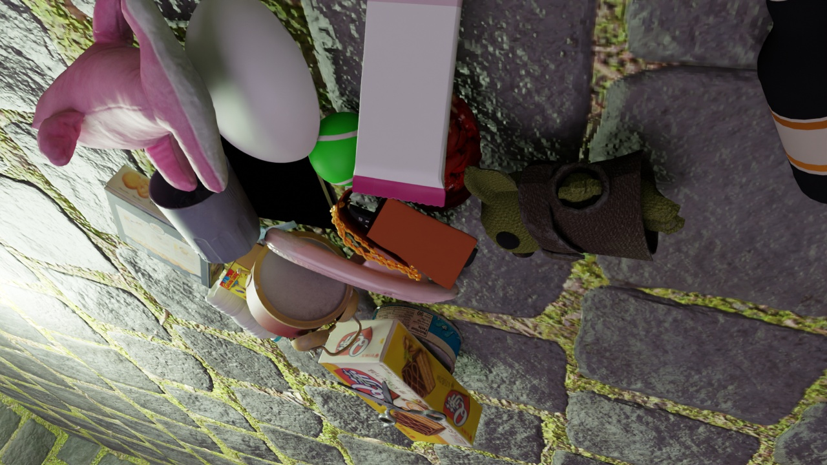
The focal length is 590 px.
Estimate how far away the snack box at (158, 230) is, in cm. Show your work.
Opposite edges: (114, 174), (209, 286)
True span across the line of sight: about 18.9 cm
Span in the image = sqrt((209 - 114)^2 + (286 - 174)^2) = 147 px
Depth = focal length * true span / span in the image = 590 * 18.9 / 147 = 75.9 cm
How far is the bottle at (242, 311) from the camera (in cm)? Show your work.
Opposite edges: (210, 289), (275, 338)
True span across the line of sight: about 12.6 cm
Span in the image = sqrt((275 - 210)^2 + (338 - 289)^2) = 81 px
Depth = focal length * true span / span in the image = 590 * 12.6 / 81 = 91.8 cm
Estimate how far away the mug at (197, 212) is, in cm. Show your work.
Opposite edges: (156, 170), (204, 260)
True span across the line of sight: about 11.0 cm
Span in the image = sqrt((204 - 156)^2 + (260 - 170)^2) = 102 px
Depth = focal length * true span / span in the image = 590 * 11.0 / 102 = 63.6 cm
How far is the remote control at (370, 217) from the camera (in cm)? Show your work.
Opposite edges: (347, 203), (477, 252)
True span across the line of sight: about 15.0 cm
Span in the image = sqrt((477 - 347)^2 + (252 - 203)^2) = 139 px
Depth = focal length * true span / span in the image = 590 * 15.0 / 139 = 63.7 cm
